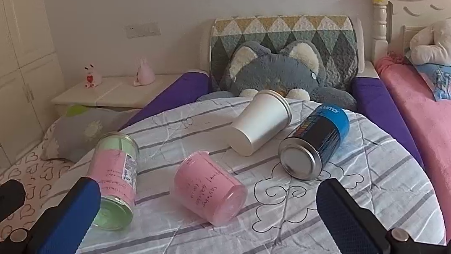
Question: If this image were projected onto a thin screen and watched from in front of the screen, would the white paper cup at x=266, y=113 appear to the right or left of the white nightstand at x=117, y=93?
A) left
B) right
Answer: B)

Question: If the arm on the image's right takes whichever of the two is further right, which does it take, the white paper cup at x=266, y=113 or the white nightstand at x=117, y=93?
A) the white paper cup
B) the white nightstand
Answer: A)

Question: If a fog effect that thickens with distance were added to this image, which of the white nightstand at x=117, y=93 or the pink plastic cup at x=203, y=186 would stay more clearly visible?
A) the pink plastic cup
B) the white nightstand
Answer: A)

